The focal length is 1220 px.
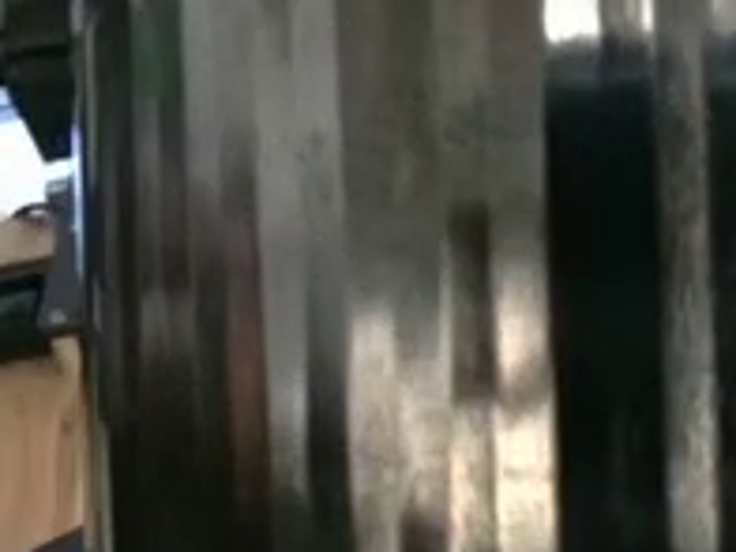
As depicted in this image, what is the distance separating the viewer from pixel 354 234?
0.066 meters

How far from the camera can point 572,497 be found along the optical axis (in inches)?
2.45

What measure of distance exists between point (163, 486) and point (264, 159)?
0.067ft

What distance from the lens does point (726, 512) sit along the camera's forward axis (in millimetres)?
61

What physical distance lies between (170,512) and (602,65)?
36mm

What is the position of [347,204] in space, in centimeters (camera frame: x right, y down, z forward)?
(-0.1, -0.4, 6.6)

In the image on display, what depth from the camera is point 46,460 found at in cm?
52.4

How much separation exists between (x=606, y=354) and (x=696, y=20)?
0.059 feet

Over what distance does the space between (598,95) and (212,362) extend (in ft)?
0.086

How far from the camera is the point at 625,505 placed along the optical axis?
62mm

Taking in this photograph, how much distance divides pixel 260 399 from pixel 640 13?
0.029 m

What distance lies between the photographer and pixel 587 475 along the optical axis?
0.062 meters

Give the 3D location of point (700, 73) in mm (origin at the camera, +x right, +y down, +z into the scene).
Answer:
(17, -10, 62)

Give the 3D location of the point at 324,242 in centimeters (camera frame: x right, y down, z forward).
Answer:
(-0.2, -0.2, 6.7)

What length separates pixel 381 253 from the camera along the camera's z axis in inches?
2.57

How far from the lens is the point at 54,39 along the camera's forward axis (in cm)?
53.9

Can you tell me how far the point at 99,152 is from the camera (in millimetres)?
80
